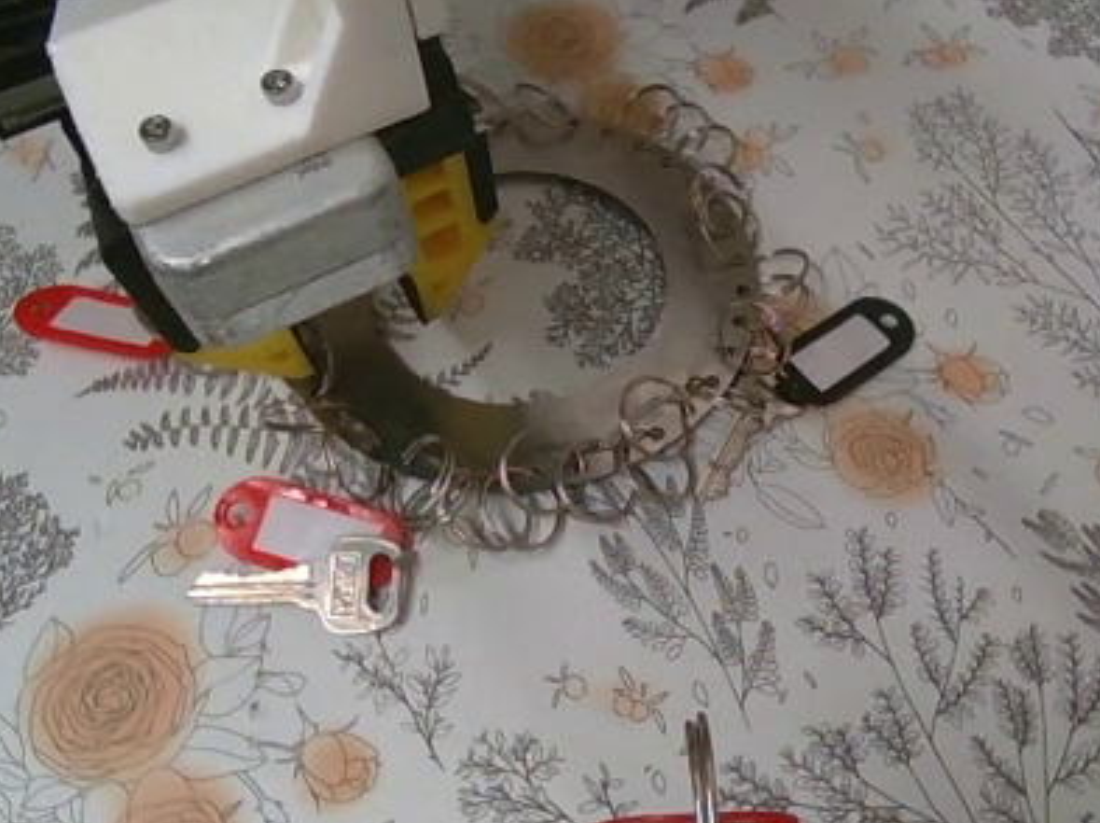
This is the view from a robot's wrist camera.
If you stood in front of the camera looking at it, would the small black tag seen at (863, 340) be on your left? yes
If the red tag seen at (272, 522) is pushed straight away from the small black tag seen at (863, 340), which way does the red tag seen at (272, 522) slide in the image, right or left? left
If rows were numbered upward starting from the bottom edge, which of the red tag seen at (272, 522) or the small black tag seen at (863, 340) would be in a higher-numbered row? the small black tag
